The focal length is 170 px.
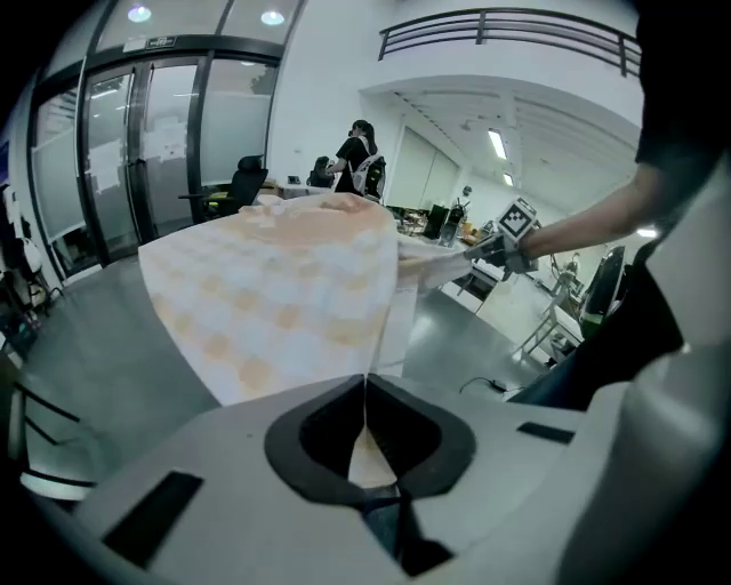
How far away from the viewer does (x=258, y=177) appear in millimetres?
1232

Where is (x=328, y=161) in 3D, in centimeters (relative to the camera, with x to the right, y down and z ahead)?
(-42.9, -164.5, 182.4)

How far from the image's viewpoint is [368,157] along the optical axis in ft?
4.422

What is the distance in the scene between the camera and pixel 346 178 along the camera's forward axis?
1.490m

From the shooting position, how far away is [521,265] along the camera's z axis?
0.311 meters

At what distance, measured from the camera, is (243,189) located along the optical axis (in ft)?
4.115

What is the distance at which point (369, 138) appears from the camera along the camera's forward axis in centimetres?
129.6

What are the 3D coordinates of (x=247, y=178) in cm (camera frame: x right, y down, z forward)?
(-107.9, -107.0, 125.5)

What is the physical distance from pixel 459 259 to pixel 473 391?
3.536ft

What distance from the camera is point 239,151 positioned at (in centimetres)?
162.9

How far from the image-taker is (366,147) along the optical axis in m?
1.293
